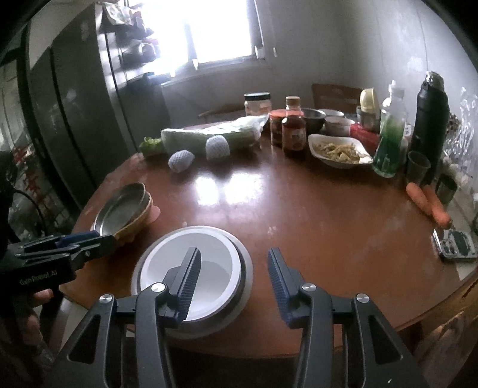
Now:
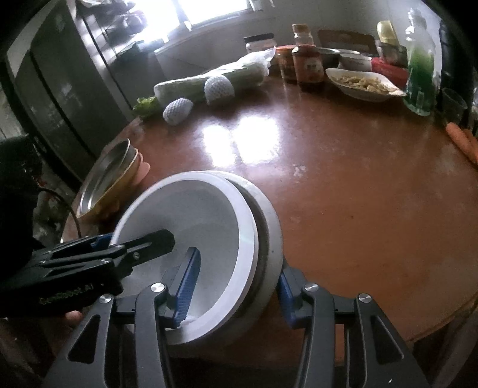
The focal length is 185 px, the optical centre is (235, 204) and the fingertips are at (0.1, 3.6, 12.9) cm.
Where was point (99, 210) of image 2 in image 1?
[118, 239]
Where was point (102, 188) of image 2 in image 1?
[114, 218]
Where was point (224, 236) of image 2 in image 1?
[217, 269]
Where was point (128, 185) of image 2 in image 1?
[142, 223]
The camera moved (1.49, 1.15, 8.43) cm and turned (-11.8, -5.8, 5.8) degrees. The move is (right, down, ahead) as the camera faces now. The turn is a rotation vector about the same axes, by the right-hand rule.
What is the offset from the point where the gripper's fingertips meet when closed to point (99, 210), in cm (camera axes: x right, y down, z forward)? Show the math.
Same point in image 1: (118, 239)
Lens distortion: too large to triangulate
Depth ≈ 18.8 cm
Right of the camera ≈ -17.3 cm
Down from the camera ≈ 0.8 cm
From the fingertips = (right, down, depth) - fingertips = (-17.3, 0.8, 18.8) - (0.1, 3.6, 12.9) = (-17.4, -2.8, 5.9) cm
Between the fingers? no
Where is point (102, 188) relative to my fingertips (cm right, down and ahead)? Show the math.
Same point in image 1: (114, 218)
Lens distortion: too large to triangulate
Depth ≈ 25.2 cm
Right of the camera ≈ -22.6 cm
Down from the camera ≈ -2.6 cm
From the fingertips = (right, down, depth) - fingertips = (-22.6, -2.6, 25.2) - (0.1, 3.6, 12.9) = (-22.7, -6.2, 12.3) cm
Between the fingers? no
